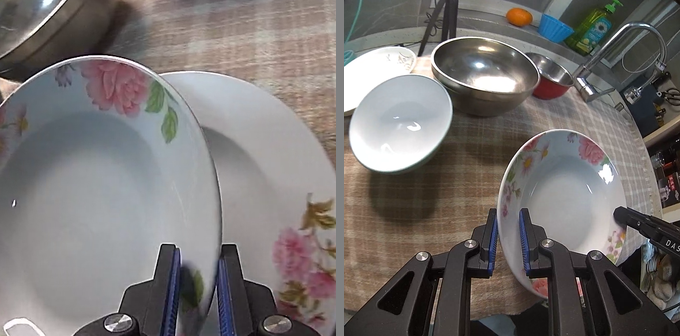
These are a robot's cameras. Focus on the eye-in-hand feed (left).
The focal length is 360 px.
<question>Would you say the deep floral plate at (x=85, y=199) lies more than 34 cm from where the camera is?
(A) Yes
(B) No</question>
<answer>B</answer>
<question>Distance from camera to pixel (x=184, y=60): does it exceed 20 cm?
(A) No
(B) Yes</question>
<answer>B</answer>
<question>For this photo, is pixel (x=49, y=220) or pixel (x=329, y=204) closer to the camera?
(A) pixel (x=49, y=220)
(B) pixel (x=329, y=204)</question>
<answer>B</answer>
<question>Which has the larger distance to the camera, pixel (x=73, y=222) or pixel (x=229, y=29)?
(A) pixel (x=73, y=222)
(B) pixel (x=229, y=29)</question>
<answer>B</answer>
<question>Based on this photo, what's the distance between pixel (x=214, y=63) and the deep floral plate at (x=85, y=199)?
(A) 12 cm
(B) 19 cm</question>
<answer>A</answer>
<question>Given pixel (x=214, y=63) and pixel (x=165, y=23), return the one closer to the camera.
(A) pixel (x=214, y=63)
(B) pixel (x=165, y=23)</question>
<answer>A</answer>
